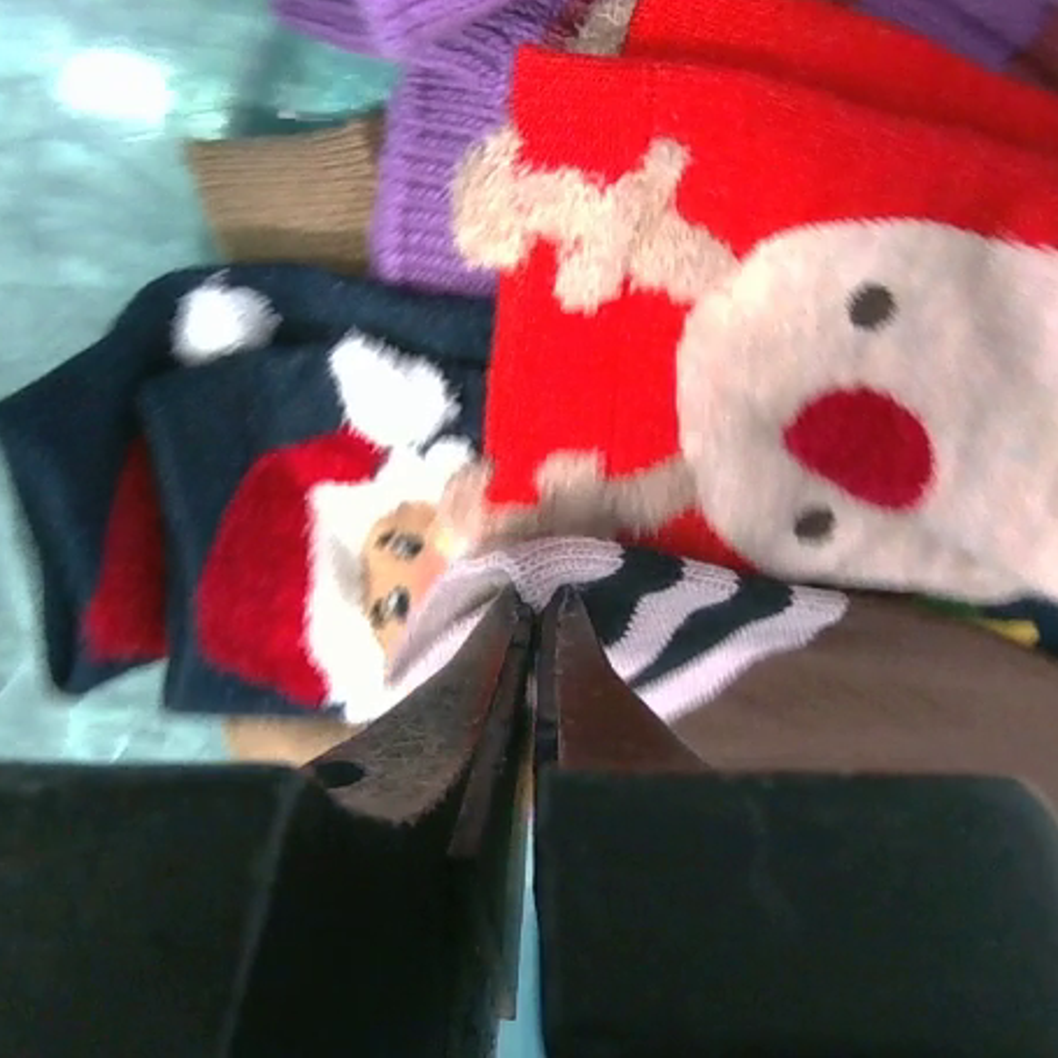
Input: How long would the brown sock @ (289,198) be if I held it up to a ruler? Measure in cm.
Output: 2.6
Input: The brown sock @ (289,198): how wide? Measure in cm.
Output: 1.9
